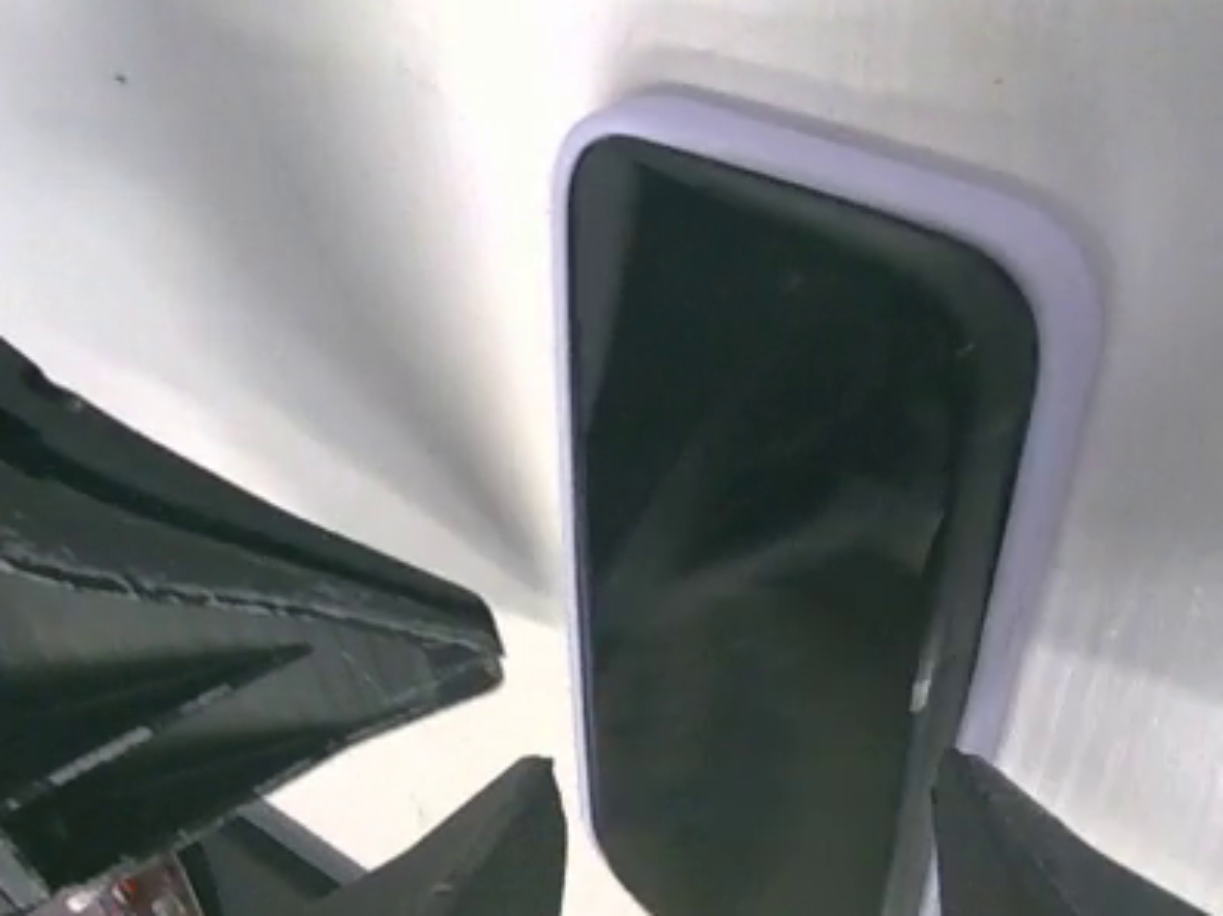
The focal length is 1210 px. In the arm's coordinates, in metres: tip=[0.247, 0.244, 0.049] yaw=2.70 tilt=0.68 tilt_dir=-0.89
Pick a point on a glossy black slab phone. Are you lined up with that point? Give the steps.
Glossy black slab phone: at (802, 371)
Spot straight below the gripper: (844, 691)
Gap right in the picture: about -0.008 m
Gap up in the picture: about 0.043 m
Picture right, in the arm's axes = (cos(yaw), sin(yaw)) = (cos(2.70), sin(2.70)) = (-0.904, 0.427)
Picture up, in the arm's axes = (-sin(yaw), cos(yaw)) = (-0.427, -0.904)
Move = gap right * picture right + gap up * picture up = -0.008 * (-0.904, 0.427) + 0.043 * (-0.427, -0.904) = (-0.011, -0.042) m
Target = tip + move = (0.247, 0.244) + (-0.011, -0.042) = (0.236, 0.202) m
Distance to move = sqrt((-0.011)^2 + (-0.042)^2) = 0.043 m
Lined up (within 0.02 m)? 0.043 >= 0.02, so no
